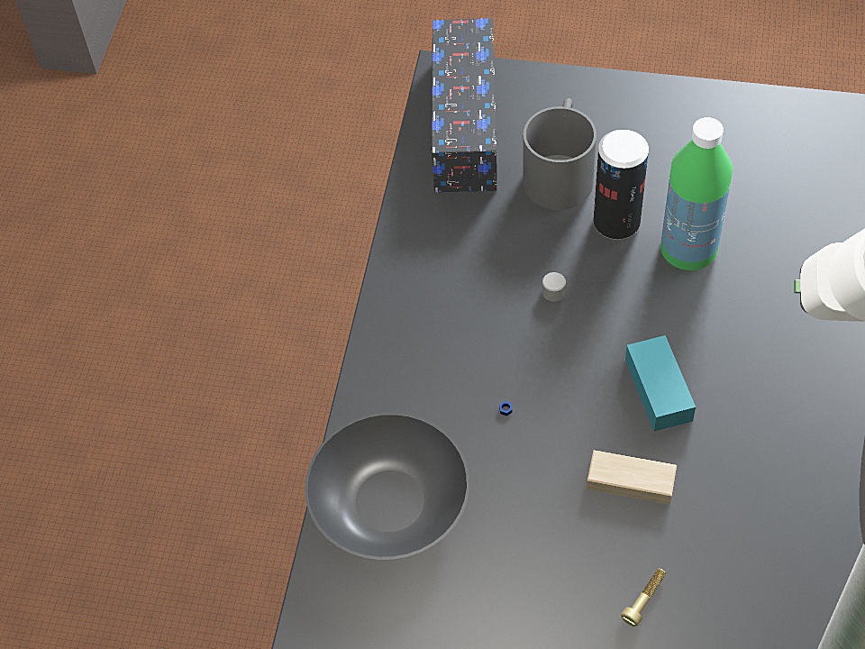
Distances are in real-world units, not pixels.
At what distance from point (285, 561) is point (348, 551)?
102.6 centimetres

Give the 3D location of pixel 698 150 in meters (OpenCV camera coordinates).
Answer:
(0.271, -0.177, 1.537)

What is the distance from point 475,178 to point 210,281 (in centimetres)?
114.7

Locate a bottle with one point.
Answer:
(696,198)

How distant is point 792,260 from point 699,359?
17.1 centimetres

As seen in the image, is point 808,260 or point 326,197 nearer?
point 808,260

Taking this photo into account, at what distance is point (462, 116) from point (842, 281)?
2.208 ft

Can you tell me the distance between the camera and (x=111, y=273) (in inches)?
110.14

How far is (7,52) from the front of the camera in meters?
3.12

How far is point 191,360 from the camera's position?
268.4 cm

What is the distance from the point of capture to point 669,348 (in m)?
1.58

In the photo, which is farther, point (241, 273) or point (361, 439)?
point (241, 273)

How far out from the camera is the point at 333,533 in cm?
148.8

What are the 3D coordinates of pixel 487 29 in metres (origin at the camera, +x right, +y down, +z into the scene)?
(0.066, -0.350, 1.792)

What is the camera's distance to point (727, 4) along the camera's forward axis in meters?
3.11

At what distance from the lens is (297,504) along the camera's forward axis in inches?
99.04

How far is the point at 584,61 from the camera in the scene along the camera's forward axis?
303.6 cm

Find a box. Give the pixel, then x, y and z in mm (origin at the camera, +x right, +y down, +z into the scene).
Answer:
(463, 105), at (36, -250, 1727)

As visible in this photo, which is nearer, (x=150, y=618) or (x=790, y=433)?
(x=790, y=433)
